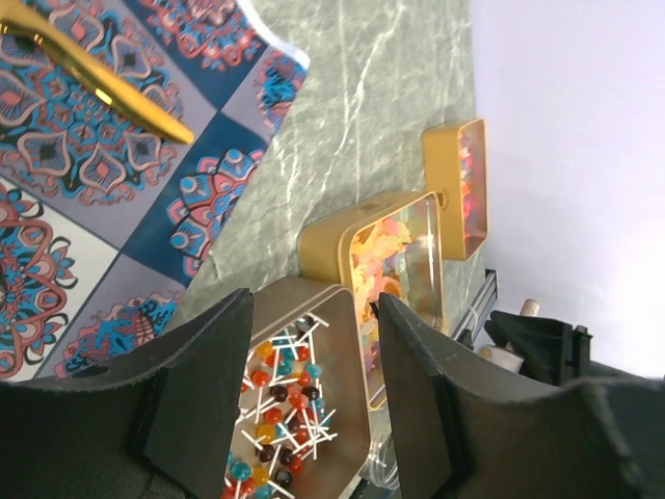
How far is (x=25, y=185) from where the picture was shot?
0.645 ft

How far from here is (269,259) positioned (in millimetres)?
338

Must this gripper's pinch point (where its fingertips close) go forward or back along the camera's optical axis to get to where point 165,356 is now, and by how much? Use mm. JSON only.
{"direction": "back", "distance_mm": 64}

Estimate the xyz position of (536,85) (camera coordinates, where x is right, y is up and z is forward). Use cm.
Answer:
(34.7, 28.1, 68.0)

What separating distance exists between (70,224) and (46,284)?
33 mm

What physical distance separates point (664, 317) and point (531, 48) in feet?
1.79

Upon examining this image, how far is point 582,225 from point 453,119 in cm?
33.5

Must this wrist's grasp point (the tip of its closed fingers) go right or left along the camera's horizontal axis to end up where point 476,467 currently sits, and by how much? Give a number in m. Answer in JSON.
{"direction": "right", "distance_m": 0.027}

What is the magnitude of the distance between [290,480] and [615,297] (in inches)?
28.57

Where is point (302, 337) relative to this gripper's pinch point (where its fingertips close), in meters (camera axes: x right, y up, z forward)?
(-0.019, -0.058, 0.210)

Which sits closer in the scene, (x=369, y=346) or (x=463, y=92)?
(x=369, y=346)

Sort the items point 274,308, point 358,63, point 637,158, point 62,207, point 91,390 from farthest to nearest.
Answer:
point 637,158 → point 358,63 → point 274,308 → point 62,207 → point 91,390

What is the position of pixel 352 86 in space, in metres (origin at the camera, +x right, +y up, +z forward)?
(0.022, 0.167, 0.411)

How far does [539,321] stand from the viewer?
0.46 metres

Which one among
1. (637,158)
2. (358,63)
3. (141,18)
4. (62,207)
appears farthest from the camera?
(637,158)

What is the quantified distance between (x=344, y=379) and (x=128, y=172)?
0.843 ft

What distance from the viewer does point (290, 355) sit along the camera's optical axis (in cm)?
35.3

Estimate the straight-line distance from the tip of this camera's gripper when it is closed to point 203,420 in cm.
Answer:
6.3

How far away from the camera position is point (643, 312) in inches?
29.90

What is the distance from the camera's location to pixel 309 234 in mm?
361

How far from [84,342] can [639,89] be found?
777 mm

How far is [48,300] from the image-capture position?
0.686 feet

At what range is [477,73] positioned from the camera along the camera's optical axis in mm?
714

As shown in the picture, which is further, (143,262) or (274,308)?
(274,308)

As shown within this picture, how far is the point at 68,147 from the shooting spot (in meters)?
0.21

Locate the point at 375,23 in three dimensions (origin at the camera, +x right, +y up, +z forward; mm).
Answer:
(48, 246, 434)

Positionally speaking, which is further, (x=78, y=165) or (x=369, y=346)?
(x=369, y=346)
